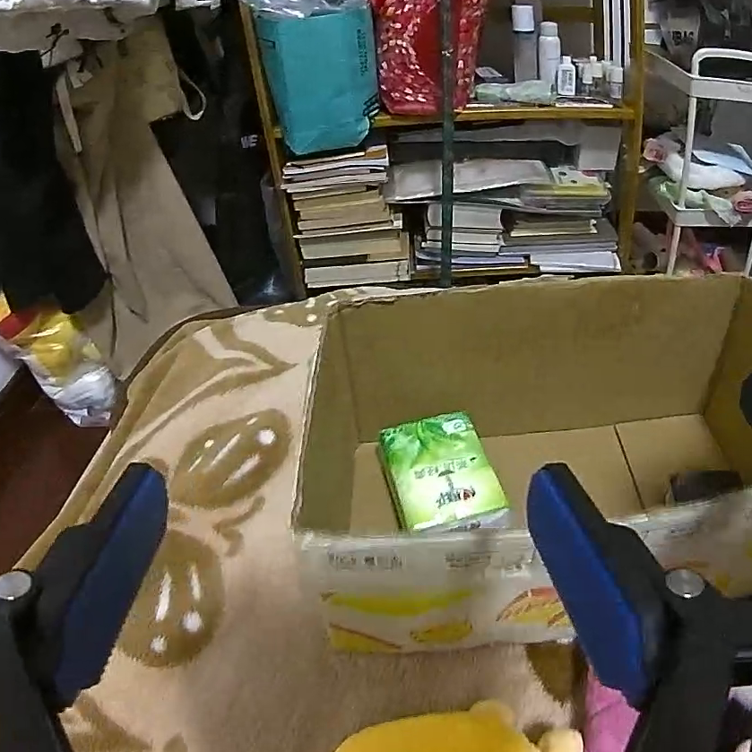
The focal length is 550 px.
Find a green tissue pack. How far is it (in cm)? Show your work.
Location: (440, 473)
Edges: (387, 488), (488, 459)
Apparent size = √((488 − 387)² + (488 − 459)²) = 105 px
Actual size ≈ 5.5 cm
Distance = focal length × actual size / apparent size = 550 × 5.5 / 105 = 28.8 cm
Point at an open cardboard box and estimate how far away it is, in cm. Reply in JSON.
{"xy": [525, 357], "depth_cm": 29.4}
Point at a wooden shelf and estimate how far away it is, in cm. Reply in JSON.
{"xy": [519, 113], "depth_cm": 88.0}
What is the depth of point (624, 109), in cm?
85.1
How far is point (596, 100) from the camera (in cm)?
89.2
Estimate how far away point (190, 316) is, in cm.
106.2
